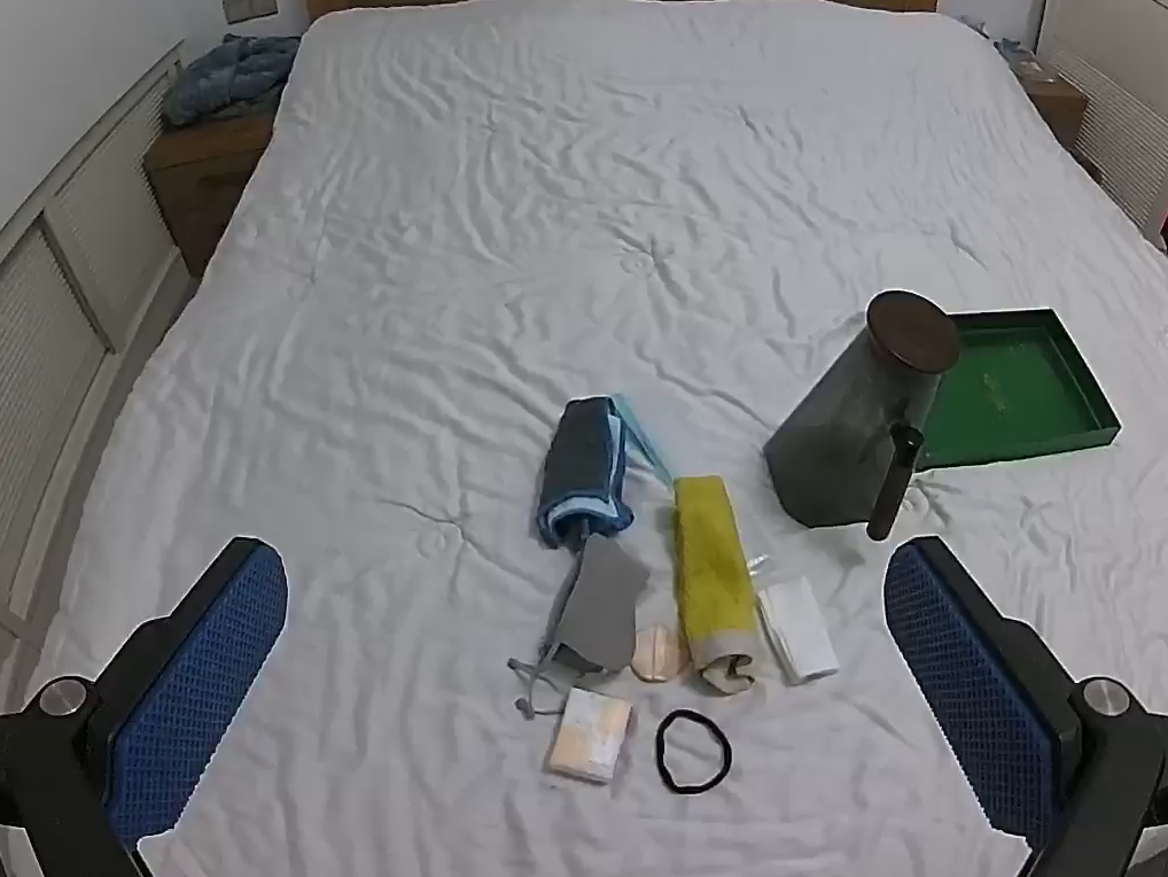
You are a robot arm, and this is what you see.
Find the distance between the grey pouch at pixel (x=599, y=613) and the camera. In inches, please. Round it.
~22 in
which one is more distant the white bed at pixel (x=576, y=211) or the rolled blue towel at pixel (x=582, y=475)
the white bed
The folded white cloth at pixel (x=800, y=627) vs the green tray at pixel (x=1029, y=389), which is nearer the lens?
the folded white cloth
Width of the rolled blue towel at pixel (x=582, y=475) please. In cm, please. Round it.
~8 cm
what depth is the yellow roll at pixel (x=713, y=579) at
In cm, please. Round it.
~58 cm
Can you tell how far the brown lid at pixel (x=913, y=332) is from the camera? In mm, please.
~544 mm
